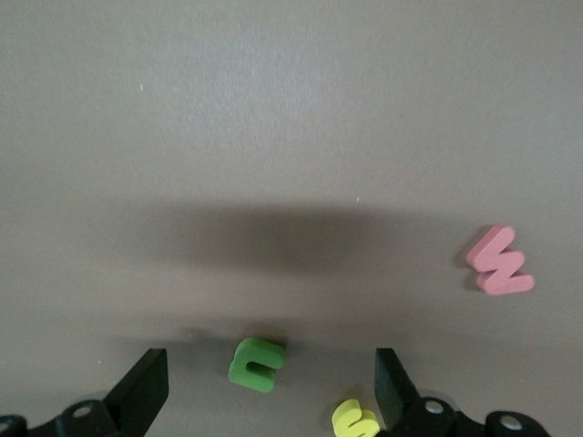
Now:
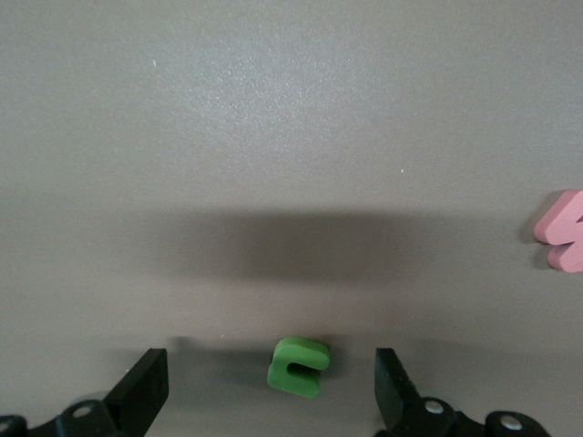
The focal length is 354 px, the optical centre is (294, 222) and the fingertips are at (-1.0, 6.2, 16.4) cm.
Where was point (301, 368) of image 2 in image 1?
[259, 366]
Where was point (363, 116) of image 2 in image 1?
[335, 131]
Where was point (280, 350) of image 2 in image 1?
[241, 349]
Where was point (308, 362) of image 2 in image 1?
[265, 362]
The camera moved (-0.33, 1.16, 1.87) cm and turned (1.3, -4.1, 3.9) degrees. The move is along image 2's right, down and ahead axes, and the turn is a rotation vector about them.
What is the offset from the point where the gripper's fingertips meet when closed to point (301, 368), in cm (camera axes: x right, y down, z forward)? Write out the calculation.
Same point in image 1: (259, 366)
Lens distortion: small
Corrected for the turn = (259, 366) rotated by (-1.3, 4.1, -3.9) degrees = (294, 376)
Parallax in y = 376 − 368 = 8 px, too small to triangulate
Estimated depth ≈ 16.5 cm
Right of the camera = (x − centre x) × depth / focal length = (301 − 294) × 16.5 / 354 = 0.3 cm
Down from the camera = (y − centre y) × depth / focal length = (368 − 222) × 16.5 / 354 = 6.8 cm
From the fingertips = (right, down, depth) − fingertips = (0.3, 6.8, 16.5) − (-1.0, 6.2, 16.4) = (1.3, 0.6, 0.1) cm
If I closed now, would that point be between the fingertips? yes
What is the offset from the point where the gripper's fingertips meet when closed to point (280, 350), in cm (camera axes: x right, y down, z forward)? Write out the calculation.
Same point in image 1: (241, 349)
Lens distortion: small
Corrected for the turn = (241, 349) rotated by (-1.3, 4.1, -3.9) degrees = (275, 360)
Parallax in y = 360 − 350 = 10 px
Pixels from centre = 360 − 222 = 138 px
Depth = (focal length × move down − pixels from centre × move ahead) / parallax = (354 × 1.16 − 138 × 1.87) / 10 = (410.64 − 258.06) / 10 = 152.58 / 10 = 15.3 cm
Right of the camera = (x − centre x) × depth / focal length = (280 − 294) × 15.3 / 354 = -0.6 cm
Down from the camera = (y − centre y) × depth / focal length = (350 − 222) × 15.3 / 354 = 5.5 cm
From the fingertips = (right, down, depth) − fingertips = (-0.6, 5.5, 15.3) − (-1.0, 6.2, 16.4) = (0.4, -0.7, -1.1) cm
If I closed now, would that point be between the fingertips? yes
